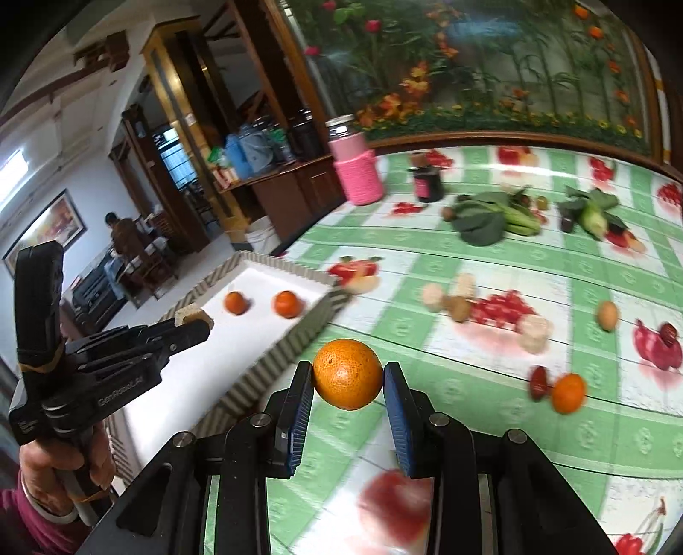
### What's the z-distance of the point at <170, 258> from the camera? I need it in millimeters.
Somewhere near 2954mm.

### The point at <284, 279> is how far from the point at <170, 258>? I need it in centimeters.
347.7cm

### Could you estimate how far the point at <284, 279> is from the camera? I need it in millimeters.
Depth: 365mm.

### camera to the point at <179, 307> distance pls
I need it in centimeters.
I'd estimate 35.0cm.

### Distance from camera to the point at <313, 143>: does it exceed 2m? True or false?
False

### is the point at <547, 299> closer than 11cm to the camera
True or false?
False

